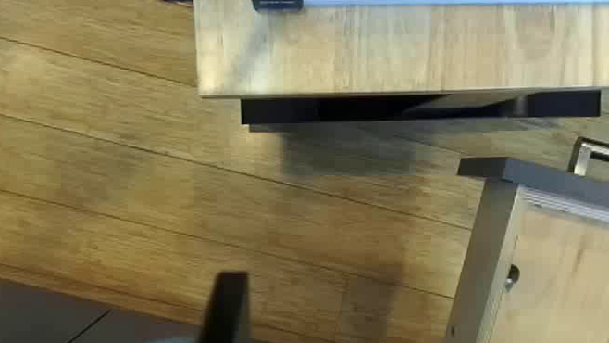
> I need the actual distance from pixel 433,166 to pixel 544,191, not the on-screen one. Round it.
2 feet
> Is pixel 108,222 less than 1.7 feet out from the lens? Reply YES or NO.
NO
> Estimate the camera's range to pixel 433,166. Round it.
4 feet
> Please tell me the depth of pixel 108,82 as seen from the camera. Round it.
4 feet
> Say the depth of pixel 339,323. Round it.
4 feet
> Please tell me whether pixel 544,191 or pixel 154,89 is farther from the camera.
Pixel 154,89
